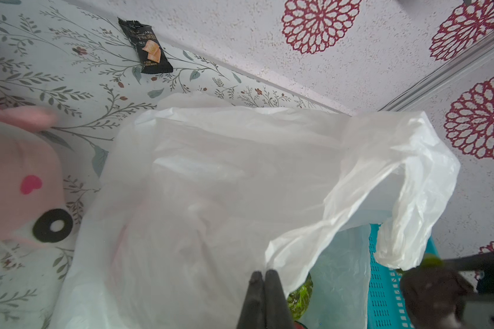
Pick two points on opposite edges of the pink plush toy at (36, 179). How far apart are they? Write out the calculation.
Real size ≈ 12.9 cm
Edges: (36, 106), (36, 246)
Size in pixels = 246 - 106 = 140 px
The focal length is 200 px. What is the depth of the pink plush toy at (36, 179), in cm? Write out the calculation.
Depth = focal length · real size / size in pixels = 200 · 12.9 / 140 = 18.4 cm
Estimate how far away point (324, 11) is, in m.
0.416
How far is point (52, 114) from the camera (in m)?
0.205
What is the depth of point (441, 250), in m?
0.597
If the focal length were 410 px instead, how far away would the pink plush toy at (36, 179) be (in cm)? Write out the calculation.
Depth = focal length · real size / size in pixels = 410 · 12.9 / 140 = 37.8 cm
